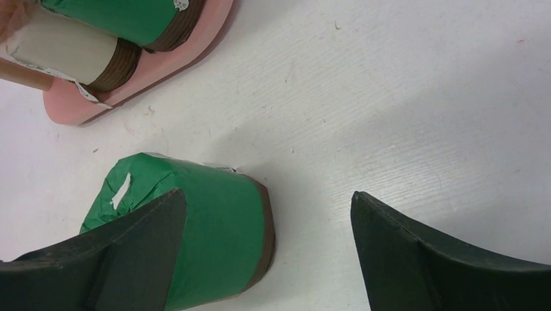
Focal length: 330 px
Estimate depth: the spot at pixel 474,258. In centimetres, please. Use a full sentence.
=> The camera sees the spot at pixel 474,258 at a depth of 7 centimeters.
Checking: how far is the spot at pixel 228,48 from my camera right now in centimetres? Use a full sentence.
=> Along the camera's viewing axis, the spot at pixel 228,48 is 36 centimeters out.
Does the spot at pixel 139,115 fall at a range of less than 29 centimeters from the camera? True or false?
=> false
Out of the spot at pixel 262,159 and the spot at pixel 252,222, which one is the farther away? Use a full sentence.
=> In terms of distance to the camera, between the spot at pixel 262,159 and the spot at pixel 252,222 the larger belongs to the spot at pixel 262,159.
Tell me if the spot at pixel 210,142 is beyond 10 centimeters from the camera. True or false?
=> true
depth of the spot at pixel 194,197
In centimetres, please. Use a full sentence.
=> Relative to the camera, the spot at pixel 194,197 sits at a depth of 21 centimeters.
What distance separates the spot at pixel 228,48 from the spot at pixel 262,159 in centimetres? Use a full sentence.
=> In the real scene, the spot at pixel 228,48 and the spot at pixel 262,159 are separated by 14 centimeters, point to point.
